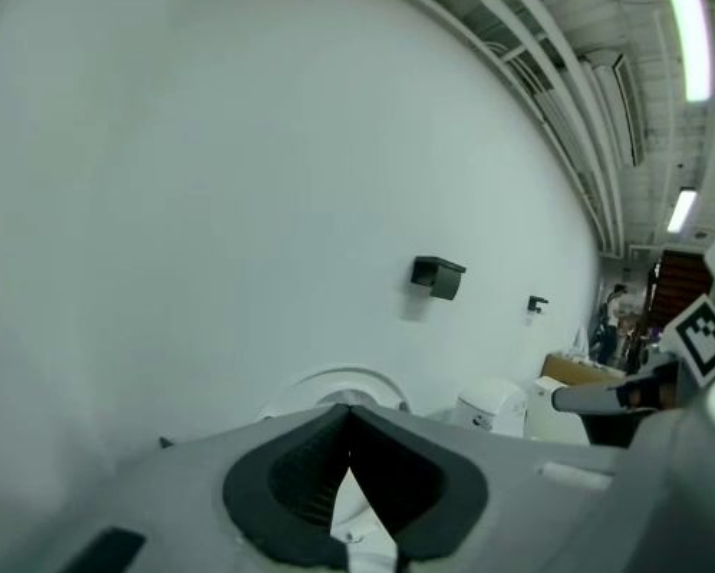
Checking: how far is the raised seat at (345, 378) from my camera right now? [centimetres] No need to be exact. 36
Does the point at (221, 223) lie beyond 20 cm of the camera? yes
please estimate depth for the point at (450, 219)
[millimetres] 868
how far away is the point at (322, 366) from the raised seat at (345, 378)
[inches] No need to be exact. 2
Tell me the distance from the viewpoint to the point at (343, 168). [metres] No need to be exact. 0.64
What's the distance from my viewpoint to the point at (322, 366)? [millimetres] 346
